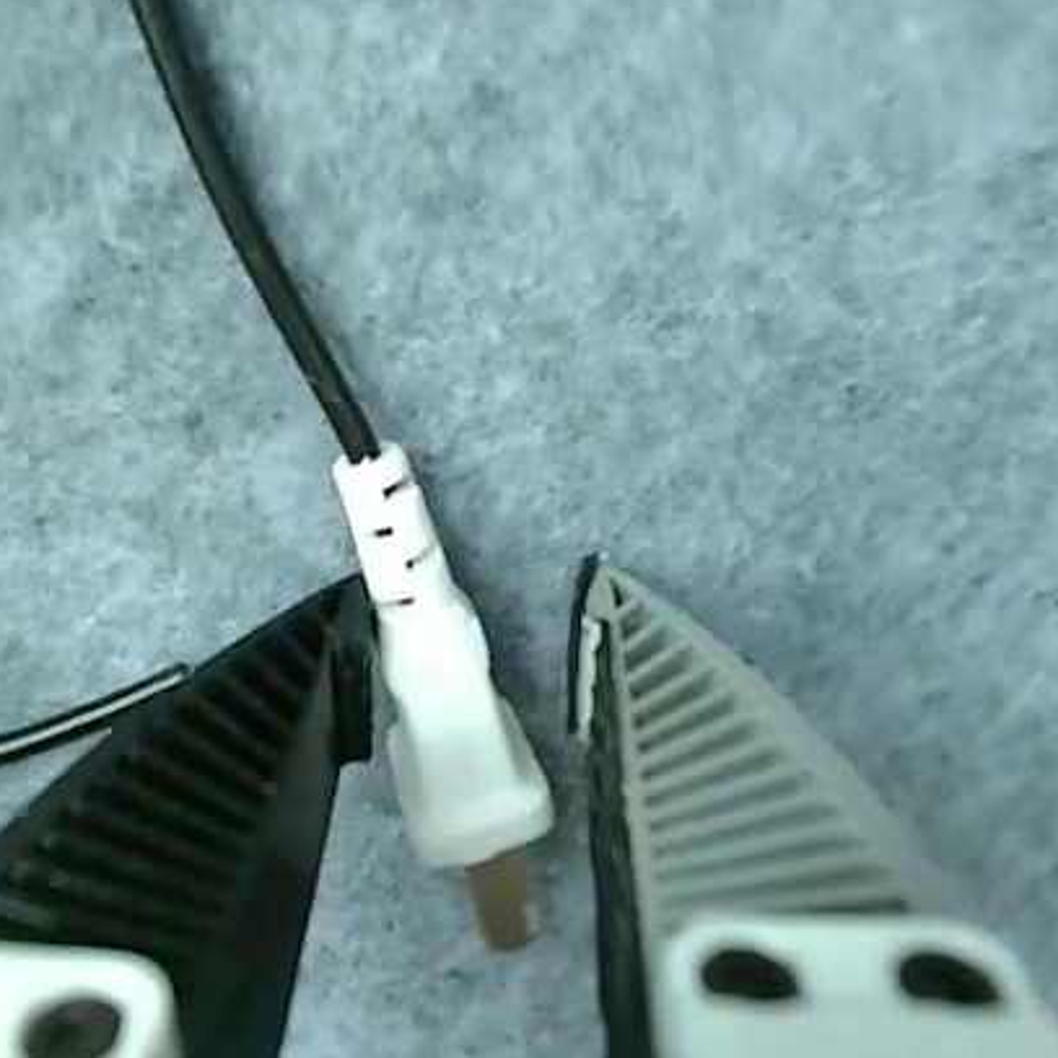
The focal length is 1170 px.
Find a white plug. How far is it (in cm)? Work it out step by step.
Location: (475, 794)
Endpoints: (362, 462), (493, 855)
Span in the image = √((493 − 362)² + (855 − 462)²) = 414 px
Physical span ≈ 4.4 cm
Depth = focal length × physical span / span in the image = 1170 × 4.4 / 414 = 12.4 cm
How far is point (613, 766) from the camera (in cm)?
9.7
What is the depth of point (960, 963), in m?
0.07
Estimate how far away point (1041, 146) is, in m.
0.11
